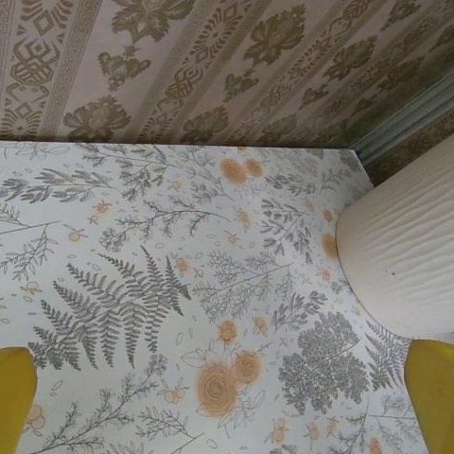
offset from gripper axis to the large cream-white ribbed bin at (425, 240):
Right by 24cm, down by 12cm
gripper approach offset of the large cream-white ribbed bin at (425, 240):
30cm
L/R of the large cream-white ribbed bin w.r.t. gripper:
Right
